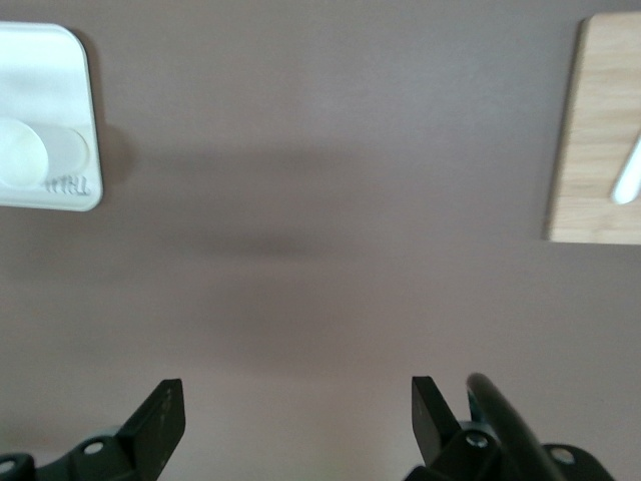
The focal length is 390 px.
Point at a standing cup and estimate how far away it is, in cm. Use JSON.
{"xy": [20, 150], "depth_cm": 42.9}
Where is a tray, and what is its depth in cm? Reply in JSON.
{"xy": [71, 195], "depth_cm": 51.3}
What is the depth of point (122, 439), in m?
0.113
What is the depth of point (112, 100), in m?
0.475
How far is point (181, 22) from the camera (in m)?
0.441
